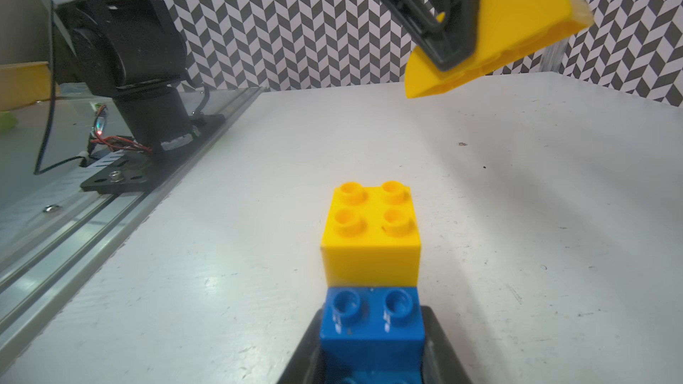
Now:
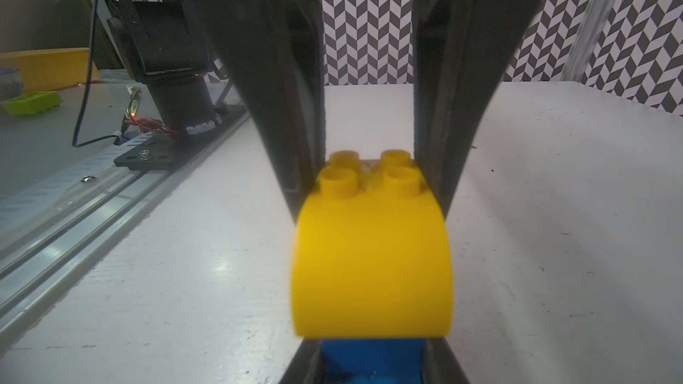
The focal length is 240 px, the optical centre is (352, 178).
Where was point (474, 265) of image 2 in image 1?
[476, 269]
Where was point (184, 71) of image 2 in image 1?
[155, 83]
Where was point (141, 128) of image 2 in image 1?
[109, 147]
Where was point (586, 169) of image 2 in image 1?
[574, 159]
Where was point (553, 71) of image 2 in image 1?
[531, 62]
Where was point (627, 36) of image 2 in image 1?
[600, 25]
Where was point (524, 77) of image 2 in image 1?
[505, 70]
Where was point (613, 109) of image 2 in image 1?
[592, 97]
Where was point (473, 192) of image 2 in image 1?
[468, 191]
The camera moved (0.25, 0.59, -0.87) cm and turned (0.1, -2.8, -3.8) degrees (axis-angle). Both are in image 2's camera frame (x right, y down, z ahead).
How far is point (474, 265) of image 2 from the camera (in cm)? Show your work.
Match in image 1: (476, 269)
Lens distortion: small
Corrected for the turn = (476, 269) rotated by (-0.1, 2.8, 3.8) degrees = (485, 281)
Disparity in y = 281 - 265 = 16 px
Pixels from centre = 281 - 178 = 103 px
Depth = (focal length * move down - pixels from centre * move ahead) / disparity = (240 * 0.59 - 103 * (-0.87)) / 16 = (141.6 - (-89.61)) / 16 = 231.21 / 16 = 14.5 cm
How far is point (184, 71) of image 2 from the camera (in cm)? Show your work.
Match in image 1: (155, 83)
Lens distortion: small
Corrected for the turn = (155, 83) rotated by (-0.1, 2.8, 3.8) degrees = (180, 75)
Disparity in x = 180 - 184 = -4 px, too small to triangulate
Depth by eye ≈ 27.4 cm
